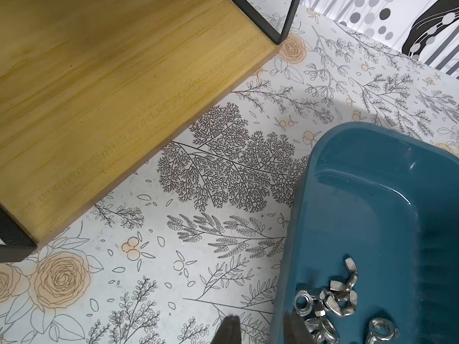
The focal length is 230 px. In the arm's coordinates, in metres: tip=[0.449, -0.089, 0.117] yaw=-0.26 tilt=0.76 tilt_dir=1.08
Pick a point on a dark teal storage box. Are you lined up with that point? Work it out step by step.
Dark teal storage box: pixel (392, 205)
Spot straight below the gripper: (231, 291)
Offset right in the image ≈ 0.167 m
Offset up in the image ≈ 0.076 m
Image right, in the arm's axes = (cos(yaw), sin(yaw)) = (cos(-0.26), sin(-0.26)) = (0.966, -0.257)
Image up, in the arm's axes = (-sin(yaw), cos(yaw)) = (0.257, 0.966)
Move = offset right × image right + offset up × image up = 0.167 × (0.966, -0.257) + 0.076 × (0.257, 0.966) = (0.181, 0.030) m
New position = tip + move = (0.449, -0.089) + (0.181, 0.030) = (0.630, -0.059) m
Length of the move = √(0.181² + 0.030²) = 0.183 m
Lined up (within 0.02 m)? 0.183 ≥ 0.02, so no
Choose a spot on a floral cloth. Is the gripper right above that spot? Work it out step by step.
Floral cloth: pixel (98, 317)
Spot straight below the gripper: (231, 291)
Offset right in the image ≈ -0.099 m
Offset up in the image ≈ -0.015 m
Image right, in the arm's axes = (cos(yaw), sin(yaw)) = (cos(-0.26), sin(-0.26)) = (0.966, -0.257)
Image up, in the arm's axes = (-sin(yaw), cos(yaw)) = (0.257, 0.966)
Move = offset right × image right + offset up × image up = -0.099 × (0.966, -0.257) + (-0.015) × (0.257, 0.966) = (-0.099, 0.011) m
New position = tip + move = (0.449, -0.089) + (-0.099, 0.011) = (0.350, -0.078) m
Length of the move = √((-0.099)² + 0.011²) = 0.100 m
Lined up (within 0.02 m)? 0.100 ≥ 0.02, so no
